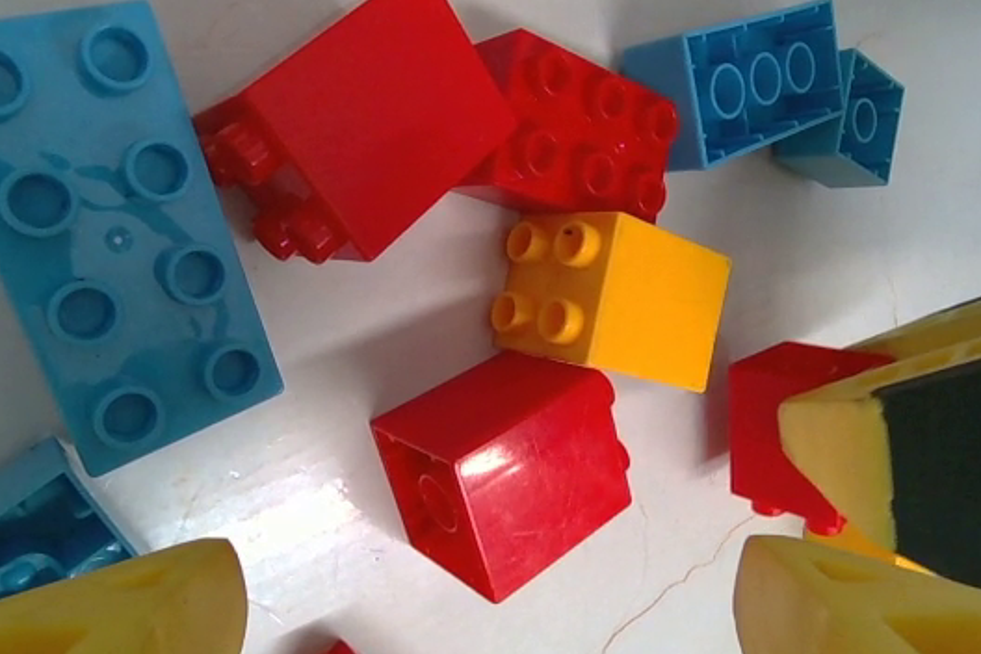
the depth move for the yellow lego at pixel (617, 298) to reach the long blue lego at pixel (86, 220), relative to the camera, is closer
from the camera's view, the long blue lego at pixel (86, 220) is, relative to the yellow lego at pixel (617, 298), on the left.
